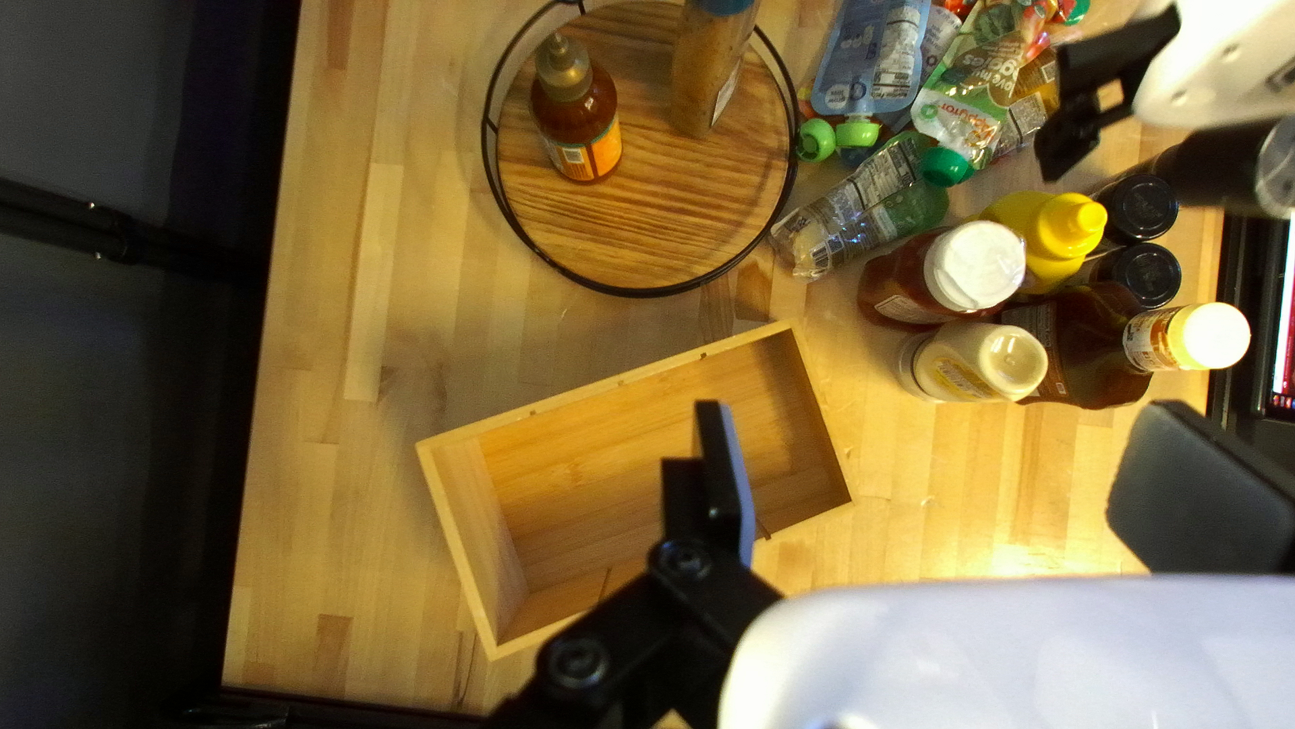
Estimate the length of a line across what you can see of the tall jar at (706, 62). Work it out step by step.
Physical span ≈ 4.4 cm
Edges: (674, 53), (739, 72)
Apparent span = √((739 - 674)² + (72 - 53)²) = 68 px
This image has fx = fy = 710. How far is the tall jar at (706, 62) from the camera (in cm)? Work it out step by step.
Depth = focal length × physical span / apparent span = 710 × 4.4 / 68 = 45.9 cm
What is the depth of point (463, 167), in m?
0.580
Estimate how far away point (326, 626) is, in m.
0.575
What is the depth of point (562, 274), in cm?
54.4
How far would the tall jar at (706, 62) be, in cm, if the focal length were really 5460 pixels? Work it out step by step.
Depth = focal length × physical span / apparent span = 5460 × 4.4 / 68 = 353.3 cm
